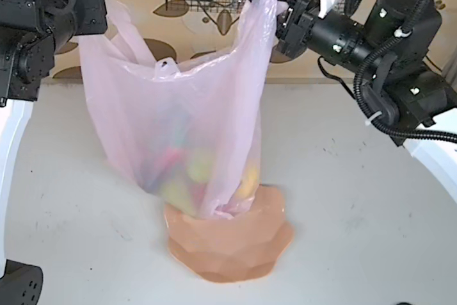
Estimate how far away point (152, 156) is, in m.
0.828
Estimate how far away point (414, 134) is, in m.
0.515
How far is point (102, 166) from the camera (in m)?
0.847
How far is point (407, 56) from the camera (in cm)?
52.3
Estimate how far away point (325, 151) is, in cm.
108.9
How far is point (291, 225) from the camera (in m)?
0.980
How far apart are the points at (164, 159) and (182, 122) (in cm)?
9.4
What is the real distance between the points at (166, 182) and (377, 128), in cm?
41.2
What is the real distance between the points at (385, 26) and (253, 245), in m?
0.539
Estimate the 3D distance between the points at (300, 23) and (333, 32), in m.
0.045
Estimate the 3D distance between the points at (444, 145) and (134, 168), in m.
0.514
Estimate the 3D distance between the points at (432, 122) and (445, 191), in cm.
7.8
